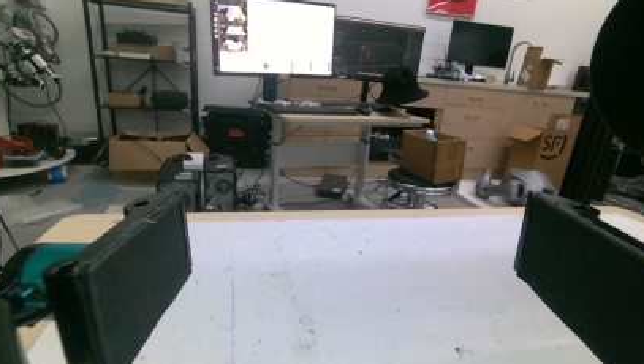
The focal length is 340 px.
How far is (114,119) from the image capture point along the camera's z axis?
2.883 metres

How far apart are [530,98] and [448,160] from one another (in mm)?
2126

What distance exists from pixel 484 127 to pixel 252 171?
6.704 feet

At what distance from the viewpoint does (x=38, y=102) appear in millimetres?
2581

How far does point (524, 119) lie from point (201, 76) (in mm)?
2855

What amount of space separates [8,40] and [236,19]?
1665mm

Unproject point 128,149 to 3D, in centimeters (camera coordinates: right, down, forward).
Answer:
(-130.3, -21.9, 229.7)

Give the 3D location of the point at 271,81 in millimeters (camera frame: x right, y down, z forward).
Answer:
(-266, -528, 1808)

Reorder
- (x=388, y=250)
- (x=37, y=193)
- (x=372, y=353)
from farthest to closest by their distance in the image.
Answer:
(x=37, y=193) > (x=388, y=250) > (x=372, y=353)

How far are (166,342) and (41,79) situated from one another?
9.030ft

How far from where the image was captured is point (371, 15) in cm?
311.7

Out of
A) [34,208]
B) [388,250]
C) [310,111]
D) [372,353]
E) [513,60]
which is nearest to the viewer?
[372,353]

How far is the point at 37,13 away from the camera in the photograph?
252.2 cm

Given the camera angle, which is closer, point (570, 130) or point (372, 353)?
point (372, 353)

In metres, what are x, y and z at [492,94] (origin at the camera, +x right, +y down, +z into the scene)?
(1.449, -0.745, 2.925)

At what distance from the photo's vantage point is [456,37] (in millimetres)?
3222

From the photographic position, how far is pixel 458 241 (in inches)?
17.61

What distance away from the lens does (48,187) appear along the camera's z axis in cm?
213.3

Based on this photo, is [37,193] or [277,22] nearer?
[277,22]

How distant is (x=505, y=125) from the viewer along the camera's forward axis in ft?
9.933

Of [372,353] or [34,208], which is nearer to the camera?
[372,353]

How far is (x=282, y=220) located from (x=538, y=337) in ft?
1.005

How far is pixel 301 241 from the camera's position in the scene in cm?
41.3
